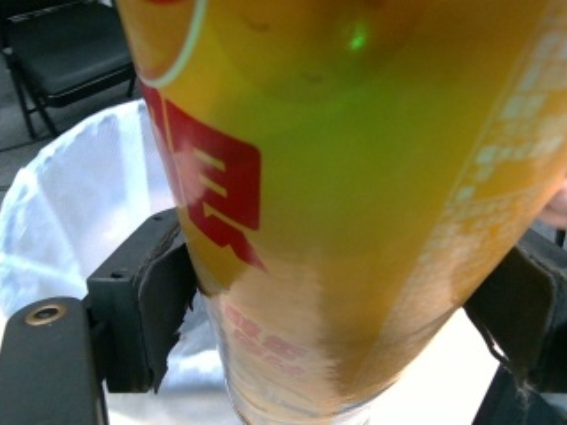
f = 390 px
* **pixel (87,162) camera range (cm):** 29.0
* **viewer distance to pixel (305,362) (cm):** 7.5
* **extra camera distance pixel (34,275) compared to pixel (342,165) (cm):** 18.2
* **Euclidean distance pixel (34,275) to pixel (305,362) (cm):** 21.0
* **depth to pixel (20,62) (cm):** 104.9
